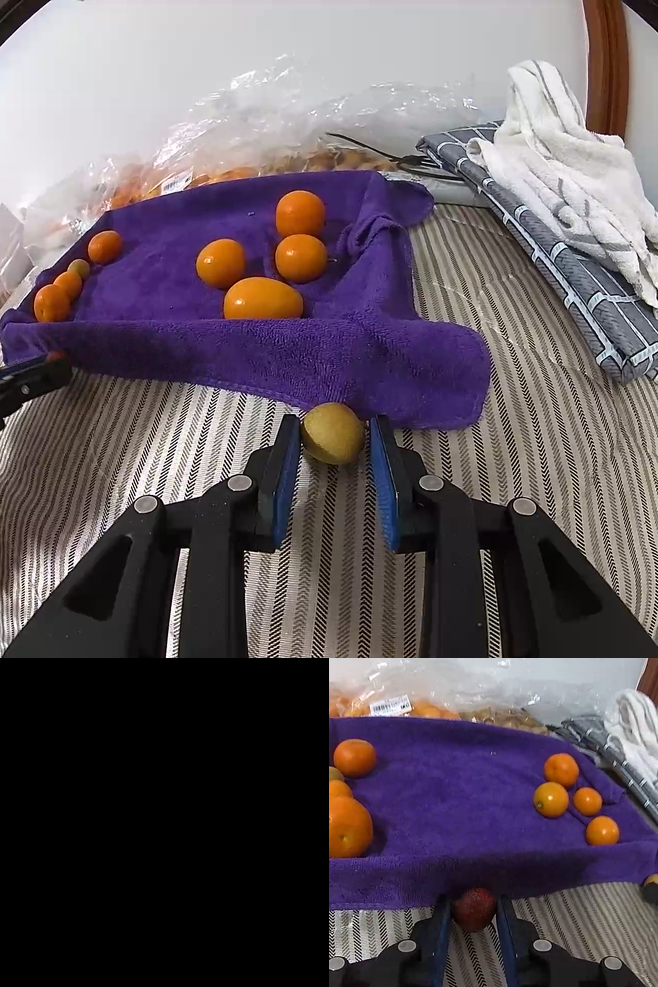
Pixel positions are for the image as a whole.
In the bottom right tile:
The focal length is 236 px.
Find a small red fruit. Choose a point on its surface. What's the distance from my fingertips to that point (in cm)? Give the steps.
Where the fingertips would meet: pixel (472, 901), depth ≈ 13.1 cm
Small red fruit: pixel (474, 907), depth ≈ 11.2 cm
Forward = object depth - fingertip depth = 11.2 - 13.1 = -1.9 cm
Right of the fingertips ≈ 0.1 cm
Down from the fingertips ≈ -0.2 cm
Straight-line distance = √(forward² + right² + down²) = √((-1.9)² + 0.1² + (-0.2)²) = 1.9 cm
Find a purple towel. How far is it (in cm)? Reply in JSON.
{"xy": [447, 805], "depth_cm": 19.5}
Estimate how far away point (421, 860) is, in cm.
11.2
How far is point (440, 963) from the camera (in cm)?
7.9
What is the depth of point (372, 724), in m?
0.223
